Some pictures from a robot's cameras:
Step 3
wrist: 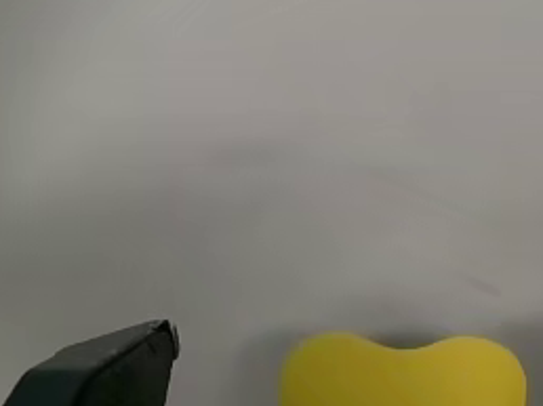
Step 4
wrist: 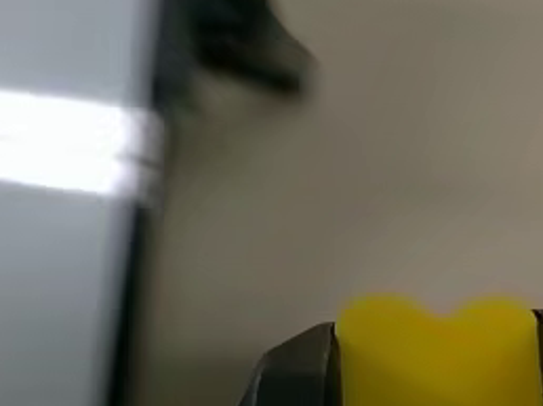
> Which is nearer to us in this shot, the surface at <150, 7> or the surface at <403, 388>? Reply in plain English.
The nearer to the camera, of the surface at <150, 7> and the surface at <403, 388>, is the surface at <403, 388>.
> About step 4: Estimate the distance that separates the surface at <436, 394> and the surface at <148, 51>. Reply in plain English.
The distance of the surface at <436, 394> from the surface at <148, 51> is about 0.089 metres.
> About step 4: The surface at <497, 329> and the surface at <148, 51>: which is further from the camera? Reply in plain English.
Checking the surface at <497, 329> against the surface at <148, 51>, the farther from the camera turns out to be the surface at <148, 51>.
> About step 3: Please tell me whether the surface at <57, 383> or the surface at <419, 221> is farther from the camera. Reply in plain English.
Comparing the surface at <419, 221> and the surface at <57, 383>, the more distant object is the surface at <419, 221>.
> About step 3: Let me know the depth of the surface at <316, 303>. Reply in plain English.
Seen from the camera, the surface at <316, 303> lies at a depth of 0.135 metres.
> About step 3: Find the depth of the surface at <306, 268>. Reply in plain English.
The distance between the lens and the surface at <306, 268> is 0.139 metres.
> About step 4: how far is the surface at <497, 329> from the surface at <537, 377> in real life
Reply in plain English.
Straight-line distance, the surface at <537, 377> to the surface at <497, 329>: 0.007 metres.
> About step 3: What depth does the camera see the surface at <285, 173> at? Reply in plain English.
The surface at <285, 173> sits 0.150 metres from the camera.
